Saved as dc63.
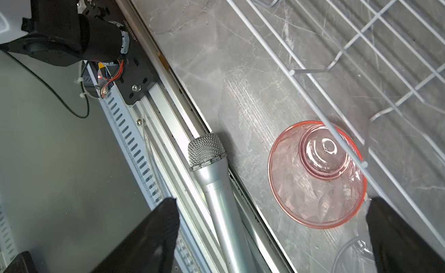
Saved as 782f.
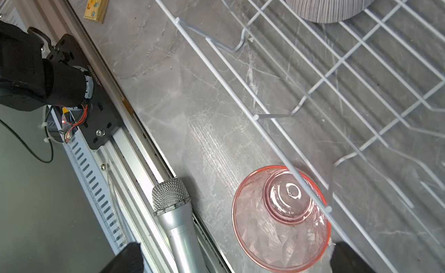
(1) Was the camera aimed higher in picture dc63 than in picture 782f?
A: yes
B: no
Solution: B
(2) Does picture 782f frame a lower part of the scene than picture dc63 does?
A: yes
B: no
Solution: B
